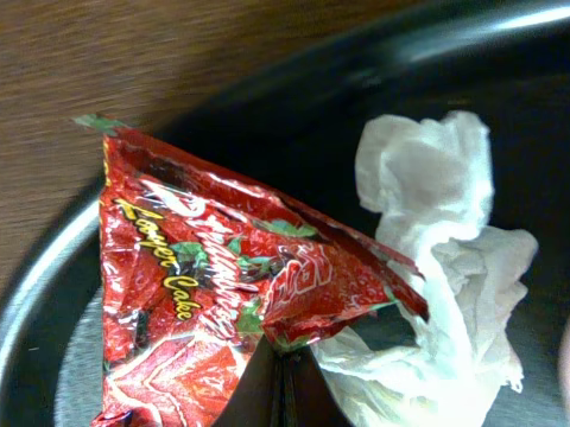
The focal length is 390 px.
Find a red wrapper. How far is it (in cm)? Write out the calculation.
Position in the image: (232, 267)
Edge pixels: (102, 273), (405, 257)
Span in the image = sqrt((405 - 102)^2 + (273 - 257)^2) = 303 px
Actual span ≈ 6.7 cm
Distance from the camera = focal length * actual span / span in the image = 390 * 6.7 / 303 = 8.6 cm
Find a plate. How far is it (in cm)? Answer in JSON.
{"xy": [551, 65], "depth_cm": 7.4}
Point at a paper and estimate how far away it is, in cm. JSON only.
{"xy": [426, 384], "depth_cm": 9.6}
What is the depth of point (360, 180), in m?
0.089
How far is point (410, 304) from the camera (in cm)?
8.7
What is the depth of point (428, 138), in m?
0.082
